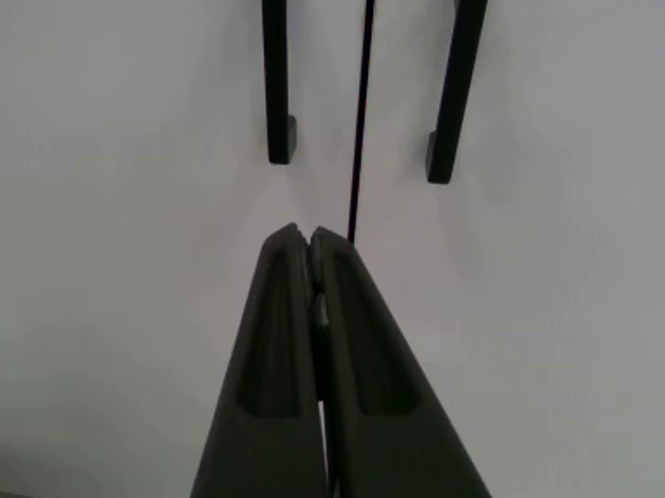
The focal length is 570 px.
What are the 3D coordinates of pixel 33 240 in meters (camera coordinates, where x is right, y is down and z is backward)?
(-0.203, -0.006, -0.356)

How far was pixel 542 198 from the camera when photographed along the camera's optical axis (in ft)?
1.02

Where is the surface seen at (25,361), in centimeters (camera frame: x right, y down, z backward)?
(-26.0, 9.6, -44.1)

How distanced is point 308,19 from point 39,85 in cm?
15.1

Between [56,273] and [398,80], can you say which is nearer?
[398,80]

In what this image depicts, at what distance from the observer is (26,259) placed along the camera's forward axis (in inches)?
14.51

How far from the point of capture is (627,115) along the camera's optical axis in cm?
28.0

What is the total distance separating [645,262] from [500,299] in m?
0.08

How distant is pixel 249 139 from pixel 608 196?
190mm

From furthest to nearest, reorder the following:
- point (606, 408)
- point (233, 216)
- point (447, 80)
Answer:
point (606, 408)
point (233, 216)
point (447, 80)

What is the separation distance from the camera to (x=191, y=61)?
275 millimetres

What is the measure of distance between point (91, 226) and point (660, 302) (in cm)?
34.8

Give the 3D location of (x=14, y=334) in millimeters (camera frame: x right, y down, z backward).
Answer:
(-257, 69, -420)

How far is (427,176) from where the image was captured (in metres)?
0.29

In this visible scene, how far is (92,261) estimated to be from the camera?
363mm

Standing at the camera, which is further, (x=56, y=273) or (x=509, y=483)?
(x=509, y=483)

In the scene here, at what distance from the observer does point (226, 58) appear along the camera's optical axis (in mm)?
273

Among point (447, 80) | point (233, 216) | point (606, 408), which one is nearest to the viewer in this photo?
point (447, 80)

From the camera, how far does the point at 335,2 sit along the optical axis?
0.840 feet

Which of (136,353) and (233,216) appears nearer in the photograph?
(233,216)

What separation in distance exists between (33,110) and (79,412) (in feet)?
0.97

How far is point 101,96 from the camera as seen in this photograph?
28.9 centimetres

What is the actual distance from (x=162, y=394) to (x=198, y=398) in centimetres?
3.2
